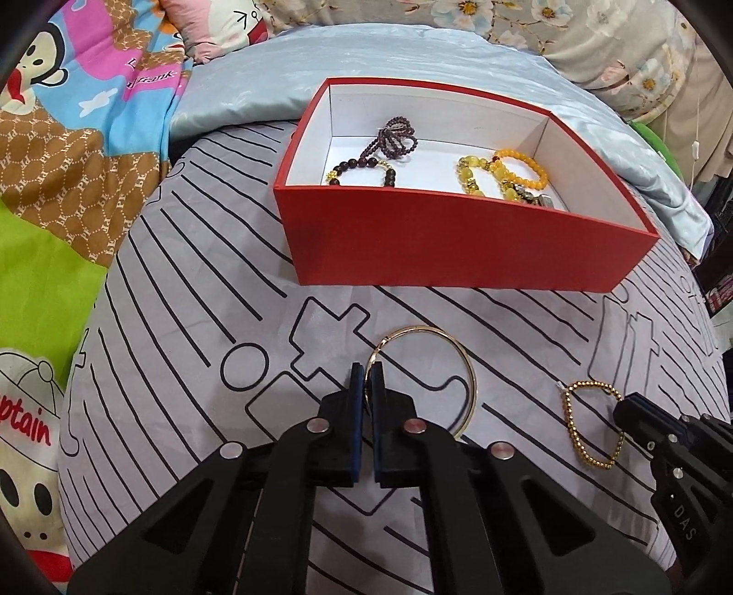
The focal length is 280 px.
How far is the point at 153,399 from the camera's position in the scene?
112 millimetres

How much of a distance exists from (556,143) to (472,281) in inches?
7.94

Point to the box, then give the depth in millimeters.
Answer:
[458,238], 119 millimeters

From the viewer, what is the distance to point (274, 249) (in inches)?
6.52

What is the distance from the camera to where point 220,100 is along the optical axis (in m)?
0.24

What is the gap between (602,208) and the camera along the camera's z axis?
0.517 ft

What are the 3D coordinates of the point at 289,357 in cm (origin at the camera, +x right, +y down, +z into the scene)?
(-3.7, 2.9, 13.1)

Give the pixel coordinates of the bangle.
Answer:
(451, 361)

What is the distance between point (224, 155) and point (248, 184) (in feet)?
0.24

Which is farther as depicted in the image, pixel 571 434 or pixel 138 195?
pixel 138 195

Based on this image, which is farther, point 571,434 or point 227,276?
point 227,276

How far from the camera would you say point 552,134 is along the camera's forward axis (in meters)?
0.20

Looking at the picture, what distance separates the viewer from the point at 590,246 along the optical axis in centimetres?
11.5

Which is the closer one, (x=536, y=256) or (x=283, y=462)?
(x=283, y=462)

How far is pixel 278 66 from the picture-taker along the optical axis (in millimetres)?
312

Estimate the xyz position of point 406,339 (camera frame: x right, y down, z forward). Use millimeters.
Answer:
(20, 21, 138)

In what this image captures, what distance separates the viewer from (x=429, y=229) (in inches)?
4.52

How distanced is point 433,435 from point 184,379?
12.3cm

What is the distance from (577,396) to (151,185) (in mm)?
416
